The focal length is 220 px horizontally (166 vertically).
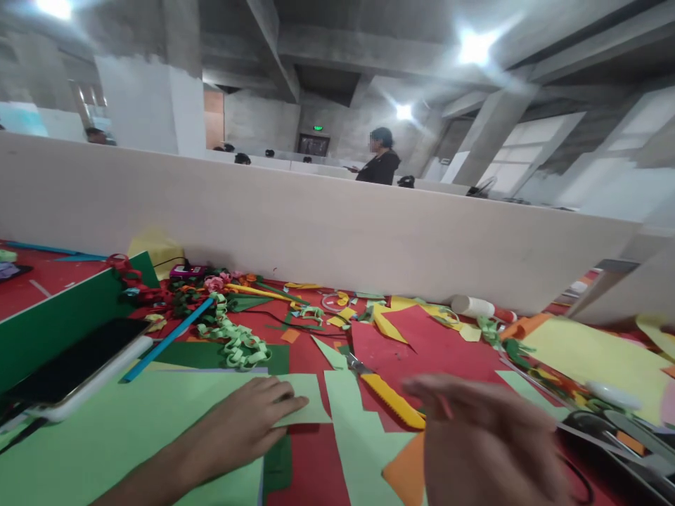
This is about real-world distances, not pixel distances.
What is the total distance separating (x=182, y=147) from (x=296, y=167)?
5.403 ft

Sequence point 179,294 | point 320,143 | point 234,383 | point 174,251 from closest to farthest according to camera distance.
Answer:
point 234,383
point 179,294
point 174,251
point 320,143

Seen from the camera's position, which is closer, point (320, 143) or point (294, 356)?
point (294, 356)

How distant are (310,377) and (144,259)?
487 mm

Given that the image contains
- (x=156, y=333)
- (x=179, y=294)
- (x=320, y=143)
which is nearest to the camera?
(x=156, y=333)

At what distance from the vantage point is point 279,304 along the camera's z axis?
1.811 feet

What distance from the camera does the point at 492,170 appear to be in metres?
4.545

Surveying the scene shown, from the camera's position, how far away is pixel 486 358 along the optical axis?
1.841 feet

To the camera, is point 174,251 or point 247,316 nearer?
point 247,316

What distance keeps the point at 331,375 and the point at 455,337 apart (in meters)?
0.361

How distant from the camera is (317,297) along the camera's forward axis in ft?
2.036

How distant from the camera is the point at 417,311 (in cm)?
66.5

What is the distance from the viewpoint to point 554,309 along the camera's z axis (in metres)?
0.926

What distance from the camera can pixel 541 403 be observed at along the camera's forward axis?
482mm

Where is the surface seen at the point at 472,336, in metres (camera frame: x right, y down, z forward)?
(0.343, 0.286, 0.631)

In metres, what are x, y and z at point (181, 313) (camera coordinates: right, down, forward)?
(-0.334, 0.169, 0.428)

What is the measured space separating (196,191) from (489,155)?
5.261 meters

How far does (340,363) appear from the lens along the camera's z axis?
43.2cm

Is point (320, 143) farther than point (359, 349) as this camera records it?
Yes

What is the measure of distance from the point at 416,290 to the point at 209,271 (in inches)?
24.17

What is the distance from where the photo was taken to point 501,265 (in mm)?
680

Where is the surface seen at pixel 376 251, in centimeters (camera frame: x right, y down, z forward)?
(10.4, -0.6, 64.5)

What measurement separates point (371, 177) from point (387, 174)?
145mm
